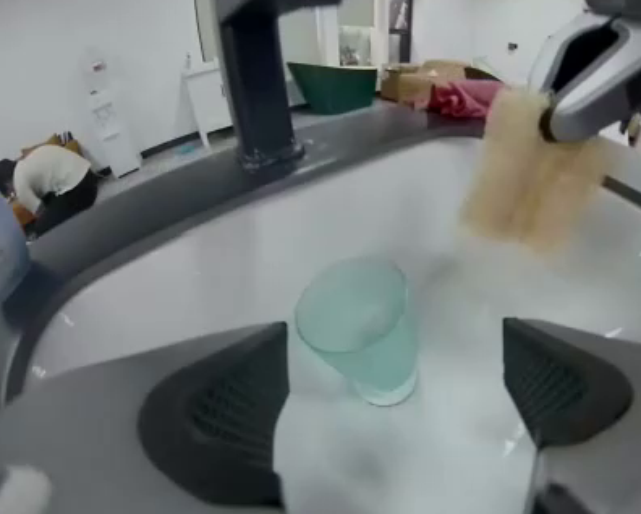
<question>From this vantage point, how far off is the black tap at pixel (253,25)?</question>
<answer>4.9 inches</answer>
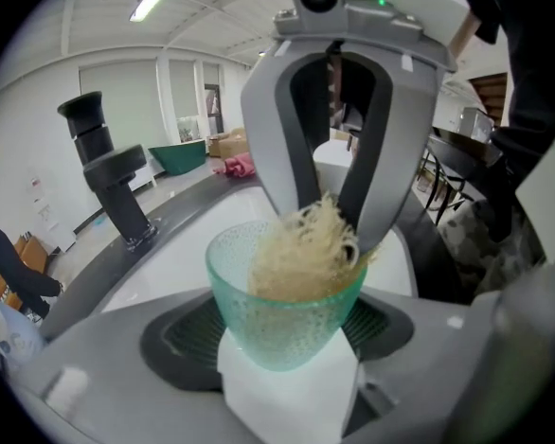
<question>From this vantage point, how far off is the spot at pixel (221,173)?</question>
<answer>13.2 inches</answer>
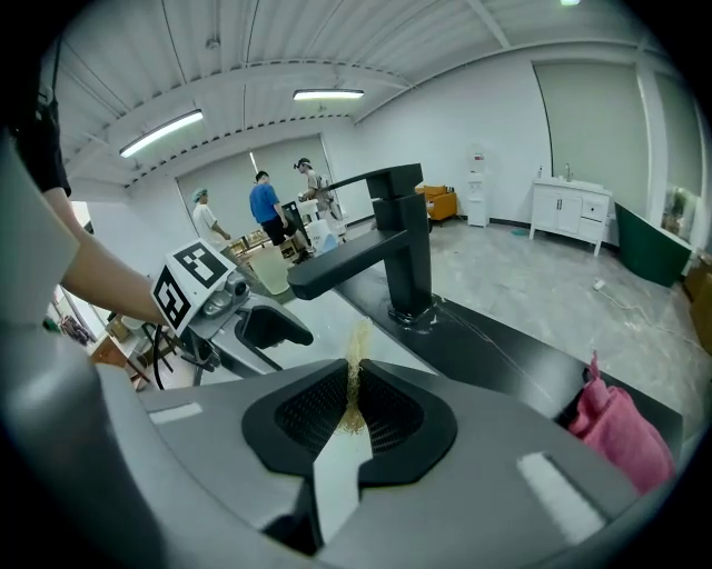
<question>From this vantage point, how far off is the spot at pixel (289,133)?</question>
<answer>118.8 inches</answer>
